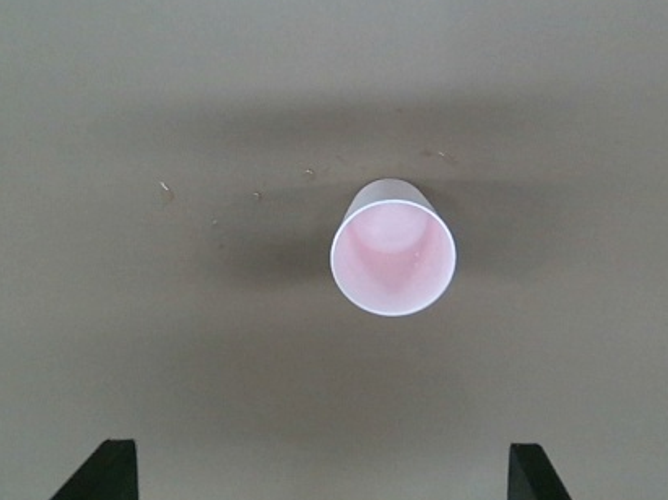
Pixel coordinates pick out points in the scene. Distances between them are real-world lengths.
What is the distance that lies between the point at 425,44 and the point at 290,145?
116mm

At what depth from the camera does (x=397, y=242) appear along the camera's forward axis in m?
0.464

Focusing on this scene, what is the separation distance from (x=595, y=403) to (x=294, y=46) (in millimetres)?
375

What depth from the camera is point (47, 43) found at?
16.74 inches

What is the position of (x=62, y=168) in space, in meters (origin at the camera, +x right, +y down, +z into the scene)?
(-0.195, -0.059, 0.459)

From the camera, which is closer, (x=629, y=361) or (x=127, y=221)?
(x=127, y=221)

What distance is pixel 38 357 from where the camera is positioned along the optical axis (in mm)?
520

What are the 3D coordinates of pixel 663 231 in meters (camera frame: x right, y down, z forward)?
(0.249, -0.014, 0.460)

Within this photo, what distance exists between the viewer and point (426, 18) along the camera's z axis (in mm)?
410

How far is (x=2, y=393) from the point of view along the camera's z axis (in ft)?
1.754

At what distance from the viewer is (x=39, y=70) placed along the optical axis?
17.04 inches

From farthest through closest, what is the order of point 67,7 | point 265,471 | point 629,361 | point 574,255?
1. point 265,471
2. point 629,361
3. point 574,255
4. point 67,7

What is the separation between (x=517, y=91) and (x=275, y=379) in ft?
0.959

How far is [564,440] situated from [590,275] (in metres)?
0.155

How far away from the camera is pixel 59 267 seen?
48.9 cm

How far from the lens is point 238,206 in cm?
46.6

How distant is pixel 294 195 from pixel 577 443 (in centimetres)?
32.3

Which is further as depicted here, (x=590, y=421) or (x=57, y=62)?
(x=590, y=421)

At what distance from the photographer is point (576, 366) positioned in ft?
1.663

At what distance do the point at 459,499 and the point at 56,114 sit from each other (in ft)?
1.491

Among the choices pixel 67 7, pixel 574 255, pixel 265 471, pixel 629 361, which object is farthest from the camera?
pixel 265 471

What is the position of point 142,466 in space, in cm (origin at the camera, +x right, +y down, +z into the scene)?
(-16.4, 18.6, 55.8)

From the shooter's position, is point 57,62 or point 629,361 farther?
point 629,361
